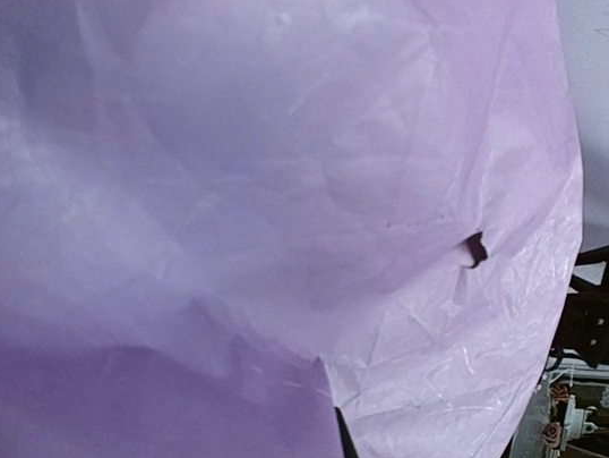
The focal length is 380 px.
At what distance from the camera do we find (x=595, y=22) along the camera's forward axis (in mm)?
417

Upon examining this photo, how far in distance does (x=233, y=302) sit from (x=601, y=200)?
674 mm

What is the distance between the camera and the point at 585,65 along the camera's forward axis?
45.3 cm

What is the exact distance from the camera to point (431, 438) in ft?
0.37

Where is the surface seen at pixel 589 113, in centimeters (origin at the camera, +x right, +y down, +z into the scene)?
(45.8, -18.5, 47.6)

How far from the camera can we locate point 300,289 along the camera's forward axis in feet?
0.32

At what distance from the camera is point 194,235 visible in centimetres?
8.2

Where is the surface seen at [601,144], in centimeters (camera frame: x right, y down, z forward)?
(48.3, -13.7, 48.0)

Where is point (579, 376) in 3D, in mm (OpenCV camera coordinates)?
(561, 304, 601)

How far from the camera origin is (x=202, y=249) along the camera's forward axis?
0.08 meters

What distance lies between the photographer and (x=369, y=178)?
0.11m

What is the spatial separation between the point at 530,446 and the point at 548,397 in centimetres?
17.0

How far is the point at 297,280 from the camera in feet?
0.32

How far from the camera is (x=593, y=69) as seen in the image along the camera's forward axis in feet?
1.47
